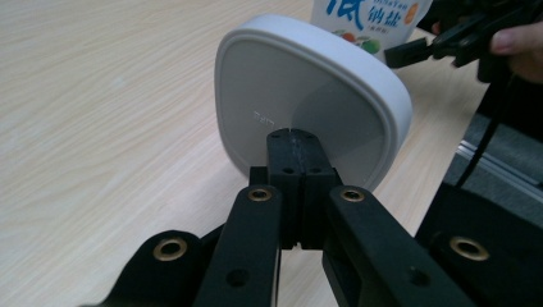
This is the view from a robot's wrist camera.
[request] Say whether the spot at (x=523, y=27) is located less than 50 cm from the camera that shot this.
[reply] yes
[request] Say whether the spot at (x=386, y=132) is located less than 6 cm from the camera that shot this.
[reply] no
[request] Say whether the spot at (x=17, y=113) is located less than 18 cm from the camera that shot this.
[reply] no
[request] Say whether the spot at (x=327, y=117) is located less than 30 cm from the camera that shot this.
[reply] yes
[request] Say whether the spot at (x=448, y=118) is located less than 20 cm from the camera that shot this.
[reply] no
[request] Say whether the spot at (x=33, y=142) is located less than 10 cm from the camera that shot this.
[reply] no
